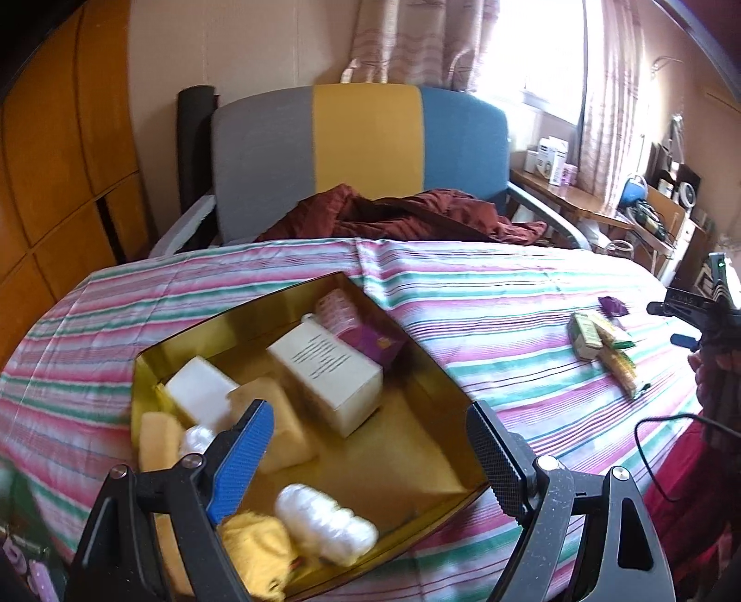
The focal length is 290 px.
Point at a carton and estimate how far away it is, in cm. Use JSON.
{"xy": [329, 370], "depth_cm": 23.1}
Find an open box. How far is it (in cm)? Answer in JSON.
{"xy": [444, 394], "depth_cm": 24.4}
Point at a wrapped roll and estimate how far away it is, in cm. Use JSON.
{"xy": [323, 516], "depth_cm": 15.4}
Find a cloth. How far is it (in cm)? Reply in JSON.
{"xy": [408, 215], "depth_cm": 60.9}
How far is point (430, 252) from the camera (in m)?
0.489
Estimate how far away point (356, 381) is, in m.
0.222
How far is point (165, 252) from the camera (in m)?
0.564
